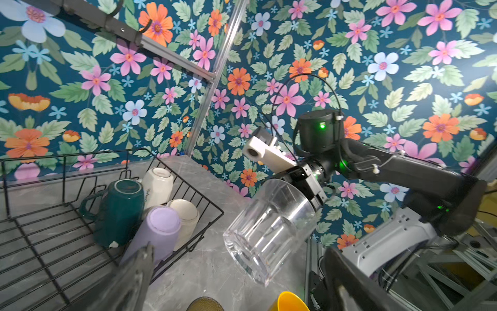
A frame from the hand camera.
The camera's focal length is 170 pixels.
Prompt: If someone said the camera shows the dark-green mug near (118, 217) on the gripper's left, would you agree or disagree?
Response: agree

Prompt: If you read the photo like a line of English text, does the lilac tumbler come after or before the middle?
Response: before

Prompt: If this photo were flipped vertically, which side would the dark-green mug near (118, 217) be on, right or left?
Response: left

